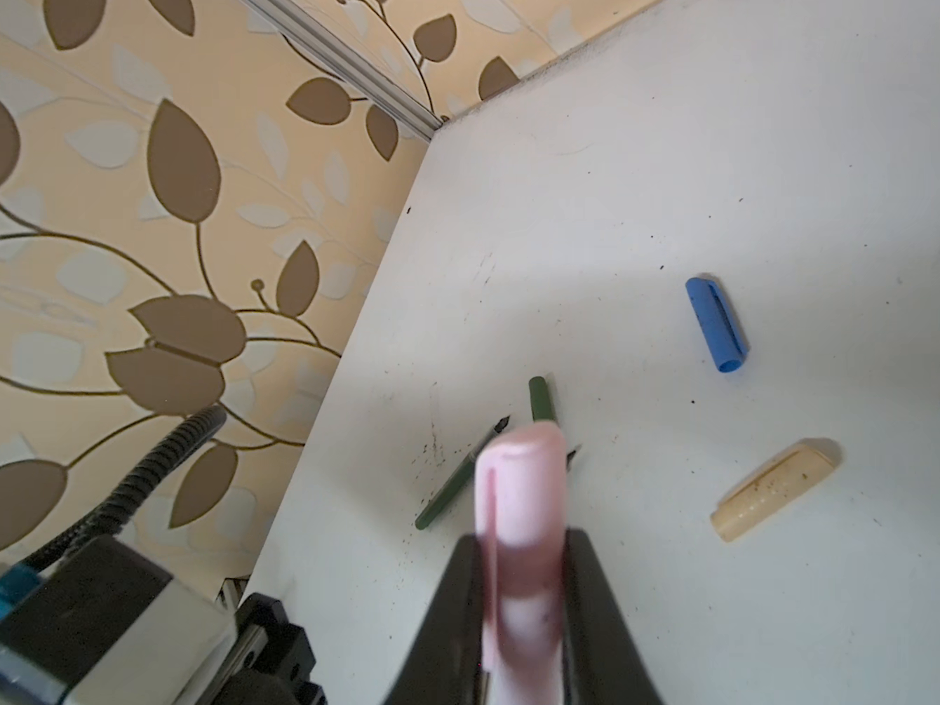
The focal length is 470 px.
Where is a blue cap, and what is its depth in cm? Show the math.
Pixel: (717, 323)
Endpoints: (700, 276), (736, 369)
Span in pixels = √((736 - 700)² + (369 - 276)²) = 100 px
Physical span ≈ 5.6 cm
Depth = focal length · physical span / span in pixels = 470 · 5.6 / 100 = 26.3 cm
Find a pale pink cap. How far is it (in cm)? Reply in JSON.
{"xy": [519, 501], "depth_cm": 8.6}
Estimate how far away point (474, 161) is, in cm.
62.9
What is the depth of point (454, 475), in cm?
37.7
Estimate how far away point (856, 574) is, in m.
0.186
